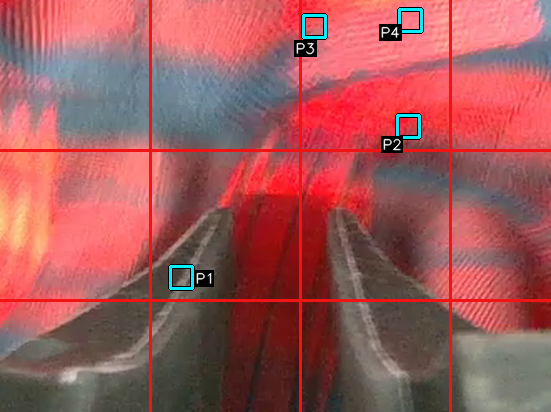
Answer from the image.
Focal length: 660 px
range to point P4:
14.3cm
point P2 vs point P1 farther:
Point P2
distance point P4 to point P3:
2.2cm
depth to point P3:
14.4cm
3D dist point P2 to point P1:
6.9cm
